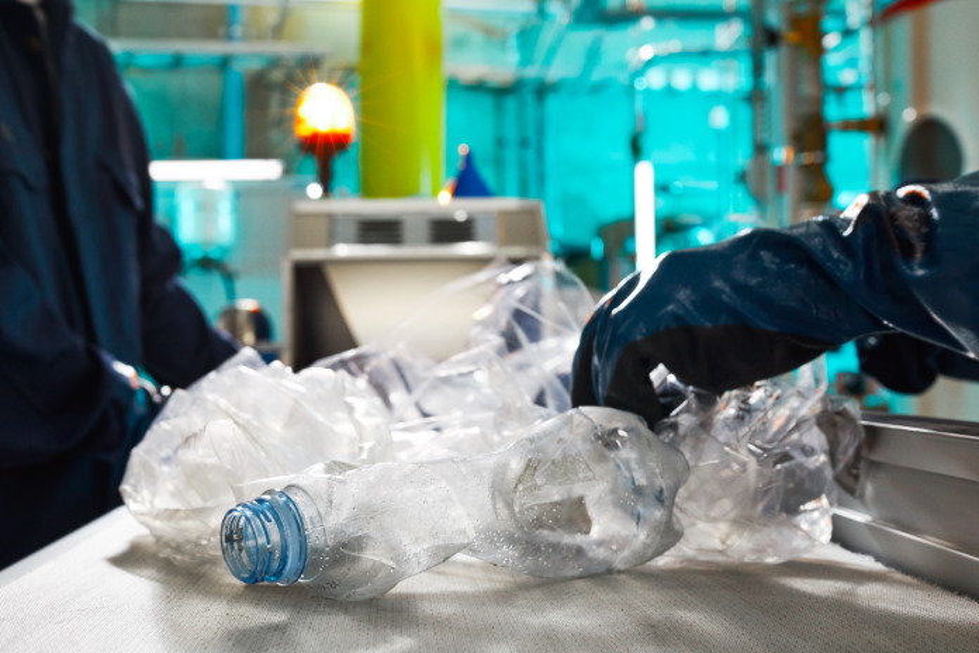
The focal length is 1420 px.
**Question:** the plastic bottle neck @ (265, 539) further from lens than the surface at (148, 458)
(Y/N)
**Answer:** N

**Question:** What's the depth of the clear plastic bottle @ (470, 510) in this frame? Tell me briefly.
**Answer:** The range from the camera to the clear plastic bottle @ (470, 510) is 0.498 m.

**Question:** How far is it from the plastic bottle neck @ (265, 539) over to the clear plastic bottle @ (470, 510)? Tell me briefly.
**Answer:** distance from the plastic bottle neck @ (265, 539) to the clear plastic bottle @ (470, 510) is roughly 0.075 m

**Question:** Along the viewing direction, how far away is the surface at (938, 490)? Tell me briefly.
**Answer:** From where the picture was taken, the surface at (938, 490) is about 0.502 m away.

